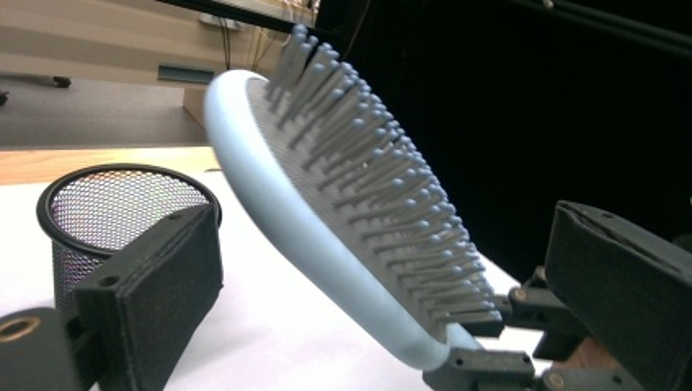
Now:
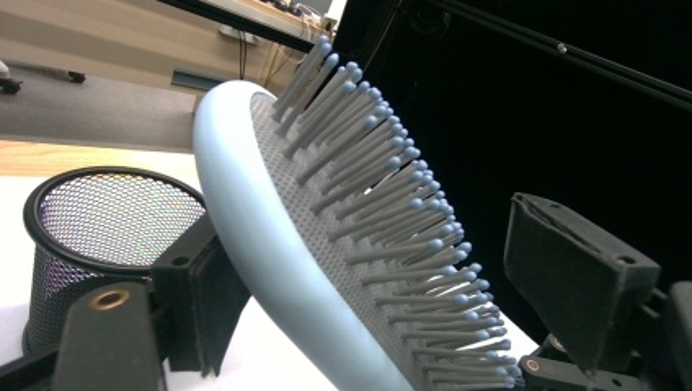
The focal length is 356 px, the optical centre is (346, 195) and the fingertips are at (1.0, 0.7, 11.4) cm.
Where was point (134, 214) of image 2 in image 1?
[139, 206]
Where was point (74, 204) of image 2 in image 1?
[81, 203]
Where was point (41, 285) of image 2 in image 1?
[61, 278]
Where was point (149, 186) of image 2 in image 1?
[149, 179]
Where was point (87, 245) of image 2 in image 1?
[100, 237]
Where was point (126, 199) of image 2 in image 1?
[129, 194]
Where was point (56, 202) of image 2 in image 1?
[64, 202]
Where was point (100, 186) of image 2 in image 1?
[103, 184]
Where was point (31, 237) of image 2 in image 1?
[47, 234]
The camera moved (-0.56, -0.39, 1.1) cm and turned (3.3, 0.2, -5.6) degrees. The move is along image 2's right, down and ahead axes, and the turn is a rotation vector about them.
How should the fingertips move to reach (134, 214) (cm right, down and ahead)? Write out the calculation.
Same point in image 1: (139, 206)
Lens distortion: small
Corrected for the turn = (139, 206) rotated by (-3.3, -0.2, 5.6) degrees = (136, 206)
Shift in y = 206 - 214 = -8 px, too small to triangulate
Depth: about 22.0 cm
Right of the camera = (x - centre x) * depth / focal length = (134 - 346) * 22.0 / 356 = -13.1 cm
Down from the camera = (y - centre y) * depth / focal length = (214 - 195) * 22.0 / 356 = 1.2 cm
Offset = (right, down, depth) - fingertips = (-13.1, 1.2, 22.0) - (1.0, 0.7, 11.4) = (-14.1, 0.5, 10.6) cm
Would the fingertips close on that exact spot? no
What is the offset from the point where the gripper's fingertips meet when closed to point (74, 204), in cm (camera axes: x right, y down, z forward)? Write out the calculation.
Same point in image 1: (81, 203)
Lens distortion: small
Corrected for the turn = (81, 203) rotated by (-3.3, -0.2, 5.6) degrees = (78, 197)
Shift in y = 197 - 204 = -7 px, too small to triangulate
Depth: about 19.0 cm
Right of the camera: about -14.7 cm
Down from the camera: about 0.5 cm
Offset = (right, down, depth) - fingertips = (-14.7, 0.5, 19.0) - (1.0, 0.7, 11.4) = (-15.7, -0.2, 7.6) cm
Would the fingertips close on that exact spot? no
